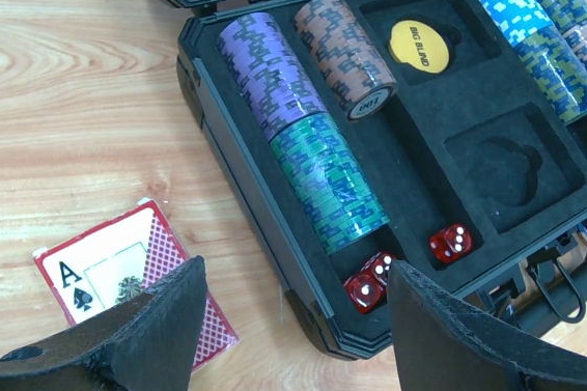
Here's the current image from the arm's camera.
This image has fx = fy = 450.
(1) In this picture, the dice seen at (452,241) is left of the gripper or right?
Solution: Compared with the jaws, the dice seen at (452,241) is off to the right.
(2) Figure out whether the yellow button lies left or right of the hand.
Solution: To line up with the yellow button, the gripper must shift right.
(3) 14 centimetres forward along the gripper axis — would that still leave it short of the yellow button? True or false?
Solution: true
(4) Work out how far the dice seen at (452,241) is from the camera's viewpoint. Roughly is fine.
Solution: The distance from the camera to the dice seen at (452,241) is 26 centimetres.
